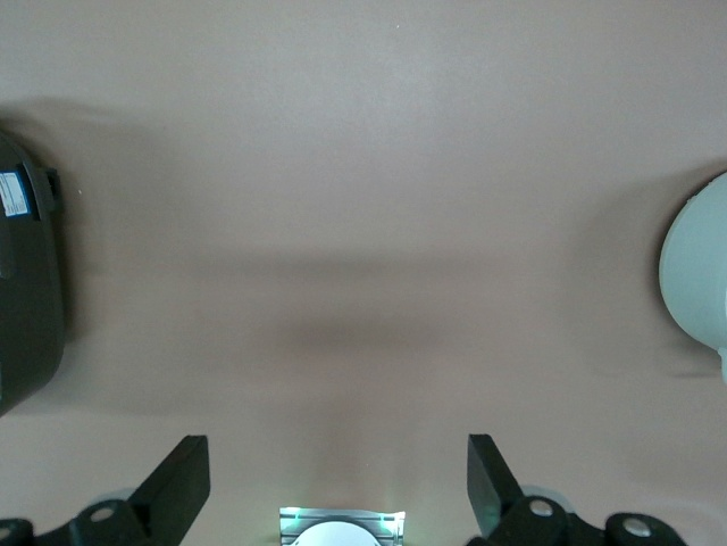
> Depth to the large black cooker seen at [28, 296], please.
From the lens, the large black cooker seen at [28, 296] is about 49.3 cm away.
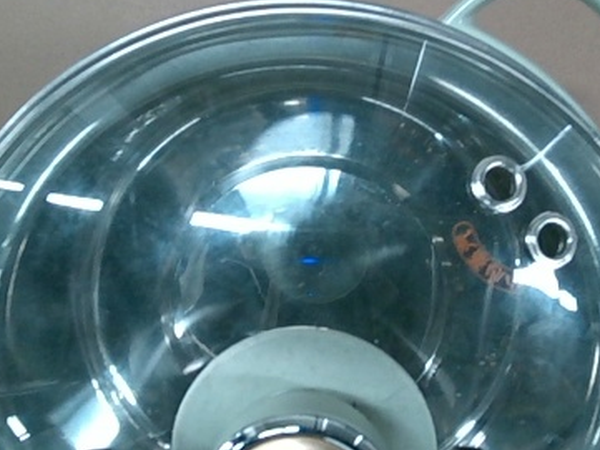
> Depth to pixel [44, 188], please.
From the lens, pixel [44, 188] is about 19.8 cm away.
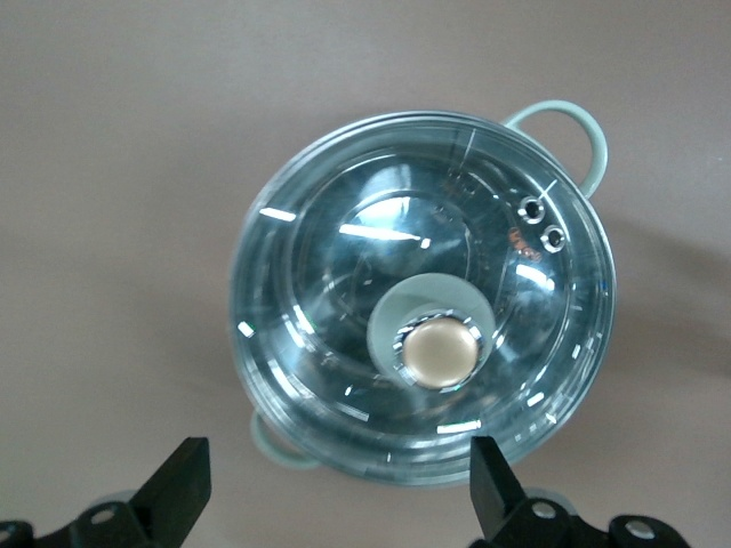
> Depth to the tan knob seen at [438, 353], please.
From the lens, the tan knob seen at [438, 353] is about 21.9 cm away.
